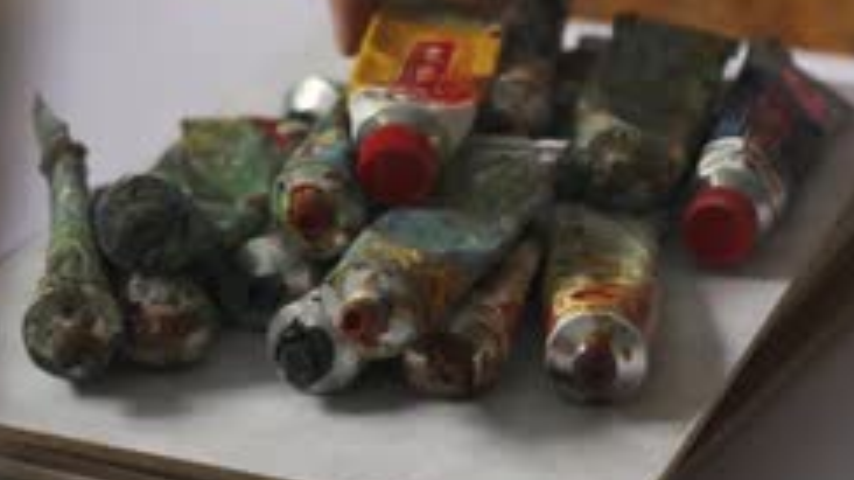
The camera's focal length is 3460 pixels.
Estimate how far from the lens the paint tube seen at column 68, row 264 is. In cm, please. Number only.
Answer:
103.7
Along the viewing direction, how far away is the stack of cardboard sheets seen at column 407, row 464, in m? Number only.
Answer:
0.986
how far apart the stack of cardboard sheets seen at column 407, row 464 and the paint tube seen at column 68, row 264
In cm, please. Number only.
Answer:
12.7
